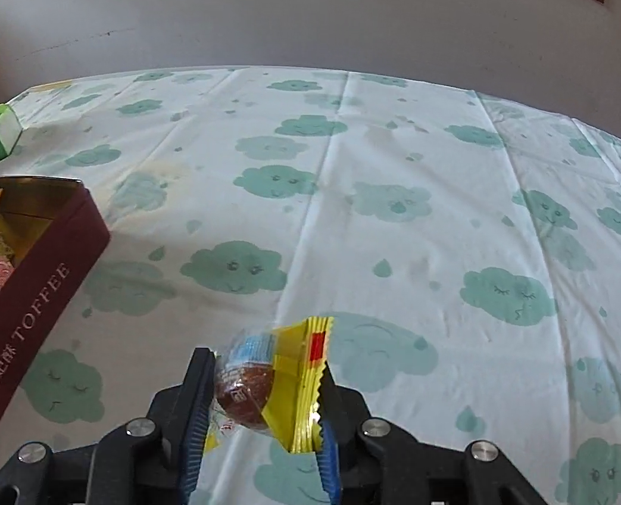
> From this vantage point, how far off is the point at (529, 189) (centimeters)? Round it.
Roughly 29cm.
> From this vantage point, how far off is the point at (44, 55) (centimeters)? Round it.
Roughly 118cm.
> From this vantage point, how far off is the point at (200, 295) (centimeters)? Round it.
Roughly 21cm.
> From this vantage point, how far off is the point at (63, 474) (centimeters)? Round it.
Roughly 5cm.
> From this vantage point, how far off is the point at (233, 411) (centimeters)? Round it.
Roughly 9cm.
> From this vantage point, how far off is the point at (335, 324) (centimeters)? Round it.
Roughly 20cm.
